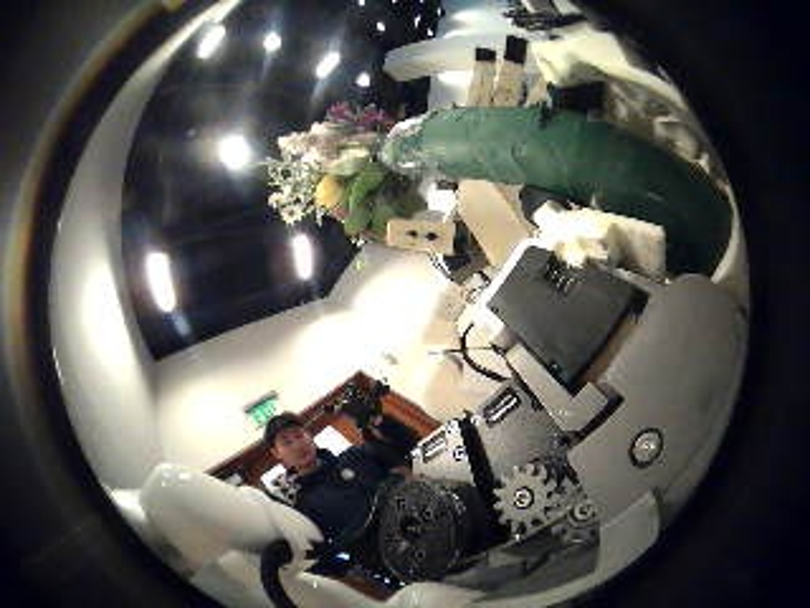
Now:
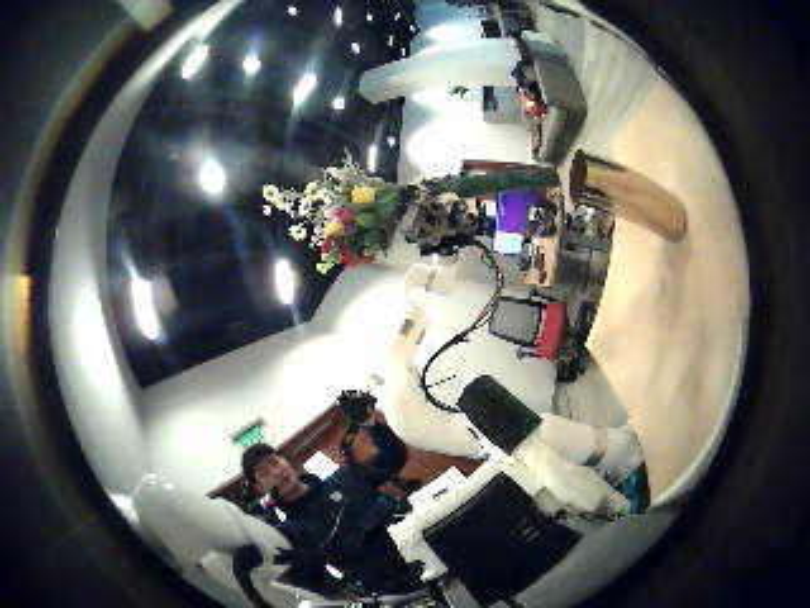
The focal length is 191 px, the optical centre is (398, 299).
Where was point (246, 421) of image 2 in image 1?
[260, 394]
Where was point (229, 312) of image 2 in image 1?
[247, 287]
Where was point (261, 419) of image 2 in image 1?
[276, 392]
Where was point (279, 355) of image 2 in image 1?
[296, 331]
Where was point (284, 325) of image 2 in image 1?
[302, 300]
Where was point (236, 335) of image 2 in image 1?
[254, 309]
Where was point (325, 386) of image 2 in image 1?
[341, 363]
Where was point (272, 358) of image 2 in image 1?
[288, 333]
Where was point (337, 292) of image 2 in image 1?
[355, 271]
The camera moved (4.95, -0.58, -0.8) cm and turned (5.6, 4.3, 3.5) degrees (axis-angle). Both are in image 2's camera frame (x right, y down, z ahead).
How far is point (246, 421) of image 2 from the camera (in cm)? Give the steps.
In image 1: (260, 394)
Lens distortion: too large to triangulate
Depth: about 114.5 cm
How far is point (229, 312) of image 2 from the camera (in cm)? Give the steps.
In image 1: (247, 287)
Lens distortion: too large to triangulate
Depth: about 185.1 cm
